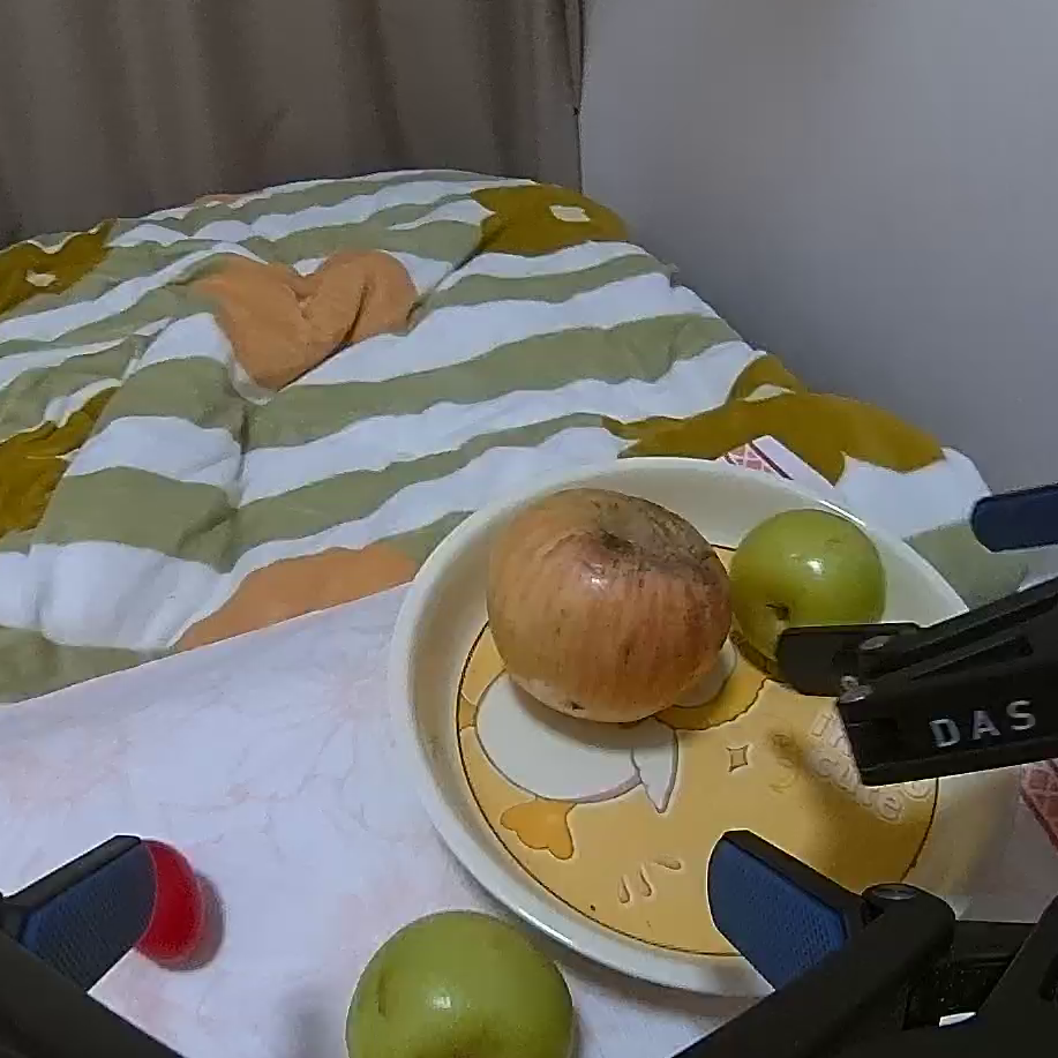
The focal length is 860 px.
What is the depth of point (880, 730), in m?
0.161
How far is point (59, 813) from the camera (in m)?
0.258
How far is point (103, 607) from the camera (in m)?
0.532
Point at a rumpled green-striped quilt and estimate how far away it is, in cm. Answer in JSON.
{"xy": [87, 442], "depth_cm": 64.1}
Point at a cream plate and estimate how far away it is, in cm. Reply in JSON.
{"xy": [434, 766], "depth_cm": 23.6}
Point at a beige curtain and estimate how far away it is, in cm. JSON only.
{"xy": [30, 52], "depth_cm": 91.3}
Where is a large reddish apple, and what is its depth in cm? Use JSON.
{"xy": [608, 605], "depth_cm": 22.6}
